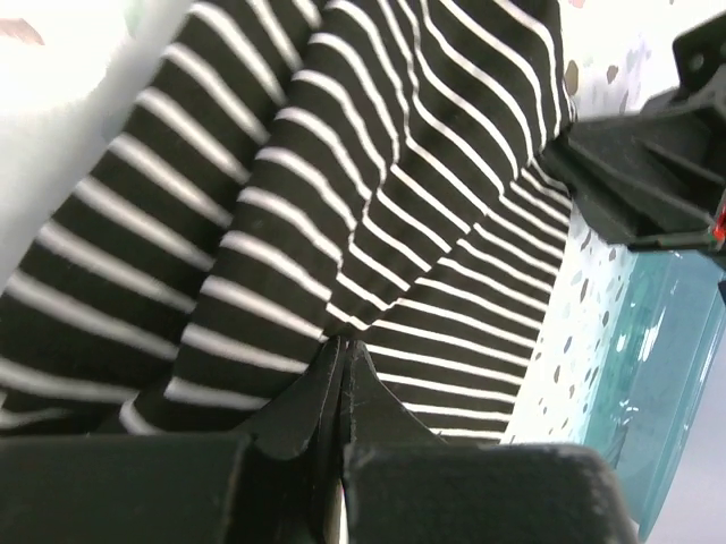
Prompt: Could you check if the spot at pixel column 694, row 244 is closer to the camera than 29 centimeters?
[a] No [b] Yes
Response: b

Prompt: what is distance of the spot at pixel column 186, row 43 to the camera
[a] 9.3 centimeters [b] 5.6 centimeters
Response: a

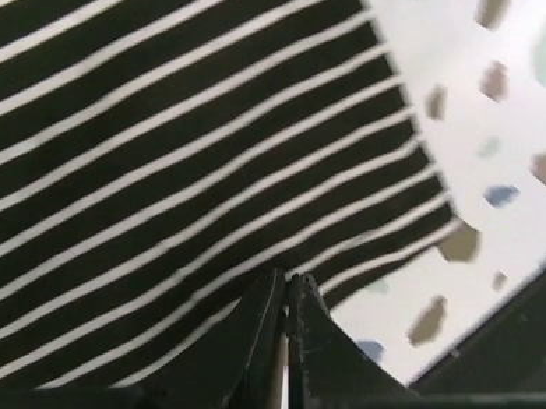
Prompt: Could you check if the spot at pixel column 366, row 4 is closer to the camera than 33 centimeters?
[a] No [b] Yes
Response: b

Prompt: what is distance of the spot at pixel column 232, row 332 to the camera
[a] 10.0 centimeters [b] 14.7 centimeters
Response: a

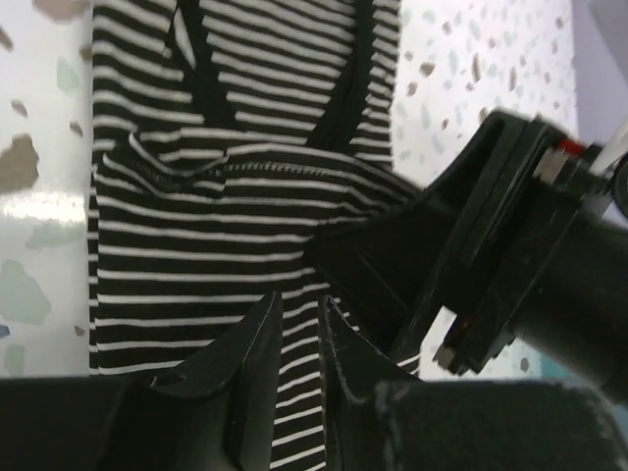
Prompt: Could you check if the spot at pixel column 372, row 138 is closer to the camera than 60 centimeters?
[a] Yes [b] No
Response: a

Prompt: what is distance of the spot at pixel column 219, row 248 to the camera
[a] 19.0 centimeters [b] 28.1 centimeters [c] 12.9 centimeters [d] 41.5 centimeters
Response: a

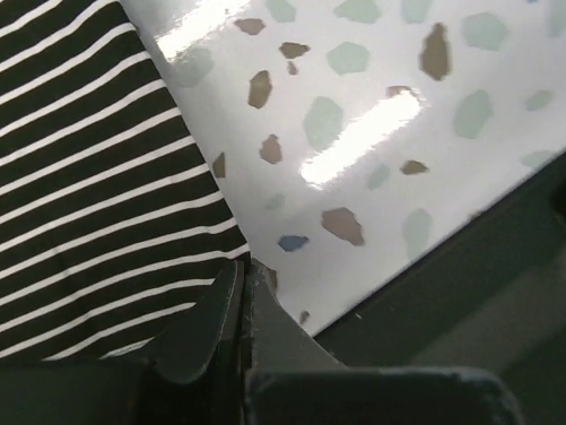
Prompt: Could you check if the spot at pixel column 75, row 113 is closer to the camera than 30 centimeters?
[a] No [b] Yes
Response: b

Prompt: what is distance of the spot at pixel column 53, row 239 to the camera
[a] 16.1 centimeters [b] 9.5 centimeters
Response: a

